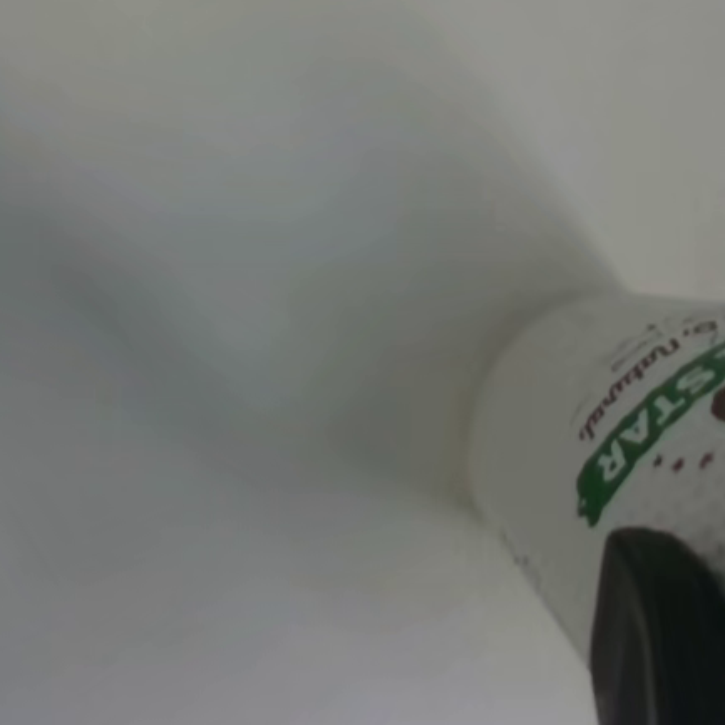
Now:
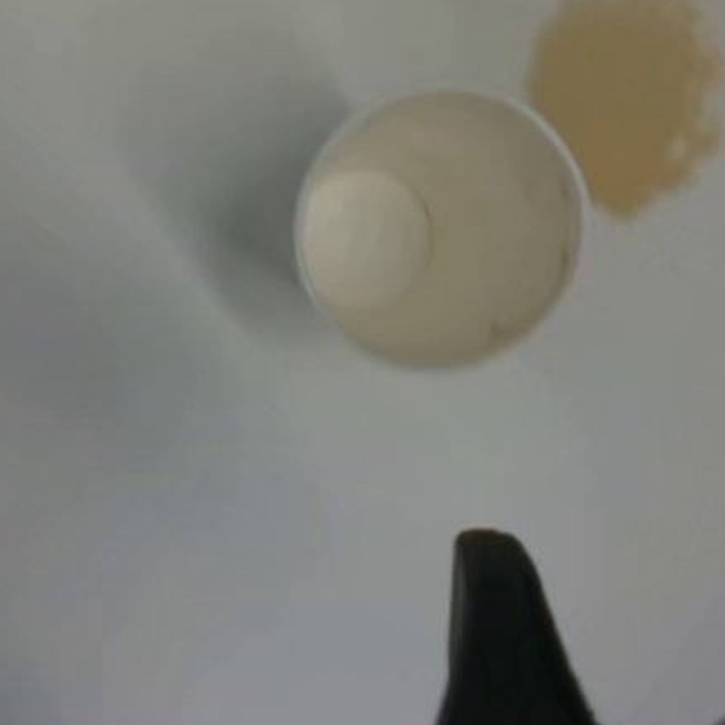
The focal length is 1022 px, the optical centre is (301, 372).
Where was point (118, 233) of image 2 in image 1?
[94, 388]
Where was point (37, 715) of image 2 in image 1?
out of view
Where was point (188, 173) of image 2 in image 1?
[230, 276]
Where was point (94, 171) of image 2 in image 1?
[52, 271]
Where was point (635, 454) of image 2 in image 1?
out of view
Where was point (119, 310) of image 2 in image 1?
[92, 532]
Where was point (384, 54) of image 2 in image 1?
[586, 66]
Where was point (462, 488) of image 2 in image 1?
out of view
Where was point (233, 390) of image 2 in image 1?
[298, 672]
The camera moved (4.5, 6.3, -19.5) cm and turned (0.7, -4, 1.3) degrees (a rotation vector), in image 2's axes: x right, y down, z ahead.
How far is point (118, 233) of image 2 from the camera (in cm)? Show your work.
Same point in image 1: (94, 388)
Lens distortion: small
Corrected for the turn = (94, 388) rotated by (-0.7, 4, -1.3) degrees = (168, 404)
Disparity in y = 404 - 233 = 171 px
Pixels from centre = 404 - 372 = 32 px
Depth = (focal length * move down - pixels from centre * move ahead) / disparity = (1022 * 6.3 - 32 * (-19.5)) / 171 = (6438.6 - (-624)) / 171 = 7062.6 / 171 = 41.3 cm
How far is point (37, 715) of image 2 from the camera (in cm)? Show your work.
Same point in image 1: out of view, so can't triangulate
Depth by eye: about 42.4 cm
